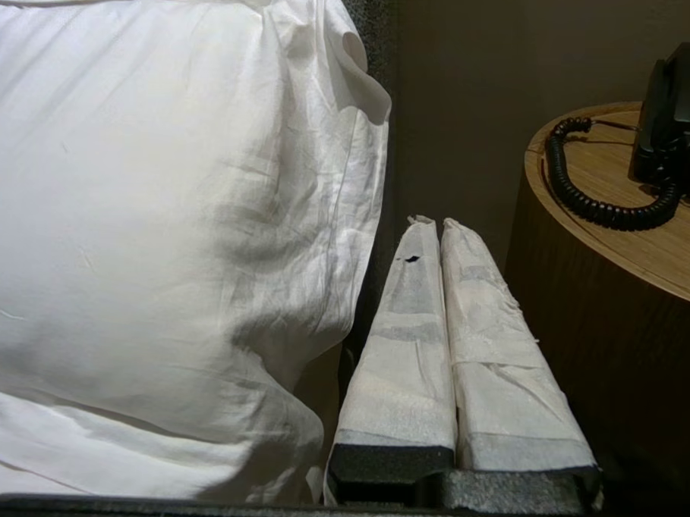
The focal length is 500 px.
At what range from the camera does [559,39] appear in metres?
0.634

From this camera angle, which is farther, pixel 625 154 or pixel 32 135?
pixel 625 154

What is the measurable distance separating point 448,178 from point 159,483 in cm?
65.4

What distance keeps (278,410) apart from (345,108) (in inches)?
9.87

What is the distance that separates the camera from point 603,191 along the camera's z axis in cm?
41.7

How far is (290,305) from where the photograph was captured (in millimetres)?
322

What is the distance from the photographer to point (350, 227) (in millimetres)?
414

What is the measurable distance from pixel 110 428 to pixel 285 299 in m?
0.118

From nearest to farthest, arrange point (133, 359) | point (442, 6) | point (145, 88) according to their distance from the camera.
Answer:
point (133, 359), point (145, 88), point (442, 6)

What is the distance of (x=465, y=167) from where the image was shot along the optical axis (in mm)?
781

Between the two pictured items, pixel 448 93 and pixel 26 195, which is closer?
pixel 26 195

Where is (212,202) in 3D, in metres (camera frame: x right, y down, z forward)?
(-0.077, -0.034, 0.305)

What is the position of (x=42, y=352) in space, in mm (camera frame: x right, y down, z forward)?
(-154, 48, 269)

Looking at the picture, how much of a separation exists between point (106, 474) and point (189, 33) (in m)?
0.320

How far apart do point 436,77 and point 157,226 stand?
1.736ft

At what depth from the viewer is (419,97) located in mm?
720

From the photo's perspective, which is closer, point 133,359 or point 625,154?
point 133,359

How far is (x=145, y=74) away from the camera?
36.8 centimetres

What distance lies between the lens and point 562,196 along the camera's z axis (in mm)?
399

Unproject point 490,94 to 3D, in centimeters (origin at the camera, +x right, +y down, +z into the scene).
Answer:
(21.3, -23.7, 69.7)

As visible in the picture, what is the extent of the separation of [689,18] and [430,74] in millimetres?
338

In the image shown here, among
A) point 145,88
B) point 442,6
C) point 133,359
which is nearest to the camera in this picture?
point 133,359

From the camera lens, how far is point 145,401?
264mm
